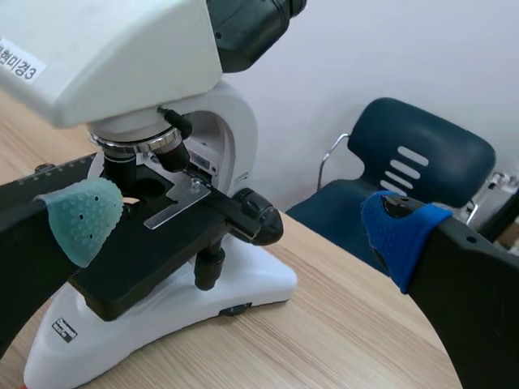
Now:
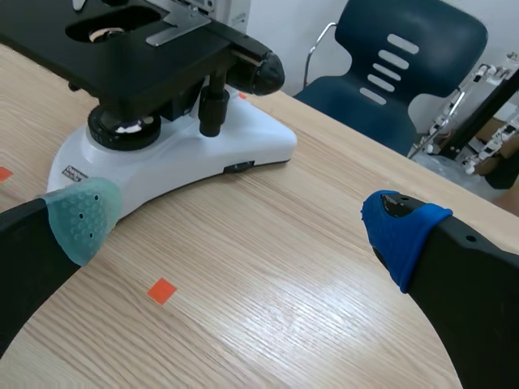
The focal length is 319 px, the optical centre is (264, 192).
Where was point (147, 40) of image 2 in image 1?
[145, 222]
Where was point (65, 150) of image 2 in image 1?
[60, 300]
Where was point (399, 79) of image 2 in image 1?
[411, 187]
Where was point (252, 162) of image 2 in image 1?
[249, 304]
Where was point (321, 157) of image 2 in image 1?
[323, 293]
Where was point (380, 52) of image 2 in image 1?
[392, 161]
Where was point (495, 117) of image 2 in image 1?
[517, 222]
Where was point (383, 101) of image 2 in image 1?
hidden
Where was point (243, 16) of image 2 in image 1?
[246, 174]
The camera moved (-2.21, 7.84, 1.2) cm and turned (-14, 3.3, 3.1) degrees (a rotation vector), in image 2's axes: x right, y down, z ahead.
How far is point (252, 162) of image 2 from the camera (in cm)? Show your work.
Match in image 1: (249, 304)
Lens distortion: small
With the camera's turn undone = (249, 304) rotated by (14, -3.3, -3.1) degrees = (235, 223)
Parallax in y = 223 − 162 = 61 px
Pixels from centre = 223 − 192 = 31 px
Depth = (focal length × move down − pixels from centre × move ahead) ÷ parallax = (319 × 7.84 − 31 × 1.2) ÷ 61 = (2500.96 − 37.2) ÷ 61 = 2463.76 ÷ 61 = 40.4 cm
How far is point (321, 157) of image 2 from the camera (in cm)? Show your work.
Match in image 1: (323, 293)
Lens distortion: small
With the camera's turn undone = (323, 293) rotated by (14, -3.3, -3.1) degrees = (305, 209)
Parallax in y = 209 − 157 = 52 px
Pixels from centre = 209 − 192 = 17 px
Depth = (focal length × move down − pixels from centre × move ahead) ÷ parallax = (319 × 7.84 − 17 × 1.2) ÷ 52 = (2500.96 − 20.4) ÷ 52 = 2480.56 ÷ 52 = 47.7 cm
